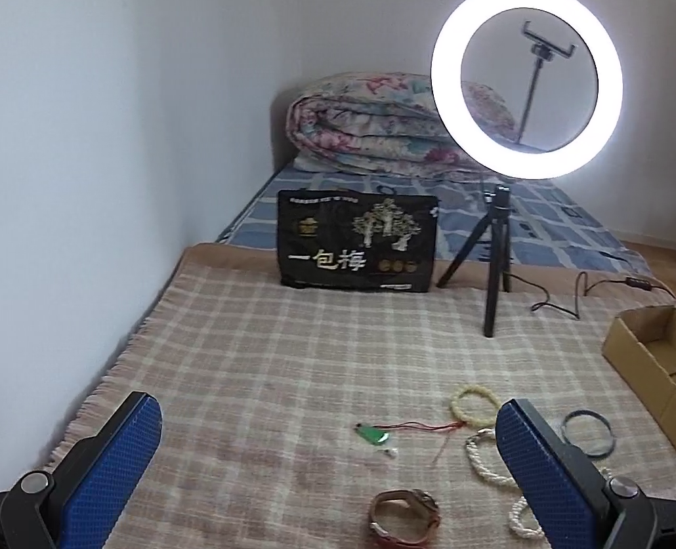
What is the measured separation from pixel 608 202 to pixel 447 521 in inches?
77.18

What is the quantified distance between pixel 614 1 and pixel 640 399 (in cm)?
183.3

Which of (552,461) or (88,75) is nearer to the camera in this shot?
(552,461)

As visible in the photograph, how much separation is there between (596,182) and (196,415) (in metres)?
1.98

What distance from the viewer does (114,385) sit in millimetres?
398

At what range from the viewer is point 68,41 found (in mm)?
296

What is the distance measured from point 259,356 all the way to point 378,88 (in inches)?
37.47

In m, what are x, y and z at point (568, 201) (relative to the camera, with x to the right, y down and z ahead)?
(0.773, -0.247, 1.189)

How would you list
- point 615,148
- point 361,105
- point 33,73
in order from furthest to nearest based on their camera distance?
1. point 615,148
2. point 361,105
3. point 33,73

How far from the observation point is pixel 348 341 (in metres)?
0.51

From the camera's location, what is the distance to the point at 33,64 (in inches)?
10.15

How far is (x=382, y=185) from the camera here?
46.00 inches

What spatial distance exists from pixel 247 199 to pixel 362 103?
0.46m

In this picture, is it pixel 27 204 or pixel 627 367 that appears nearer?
pixel 27 204

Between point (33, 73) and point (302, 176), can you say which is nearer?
point (33, 73)

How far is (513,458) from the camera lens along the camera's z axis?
0.309 feet

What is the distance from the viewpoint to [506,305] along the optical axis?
589 mm

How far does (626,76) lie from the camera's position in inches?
53.55

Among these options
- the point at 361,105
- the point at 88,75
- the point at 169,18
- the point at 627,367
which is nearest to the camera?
the point at 88,75

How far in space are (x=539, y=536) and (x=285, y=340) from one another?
0.37m

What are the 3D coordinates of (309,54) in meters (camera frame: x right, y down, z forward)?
(-0.112, -0.916, 1.510)

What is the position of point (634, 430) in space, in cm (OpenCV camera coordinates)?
(35.1, 18.0, 35.5)

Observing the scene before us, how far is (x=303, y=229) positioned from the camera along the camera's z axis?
586 millimetres
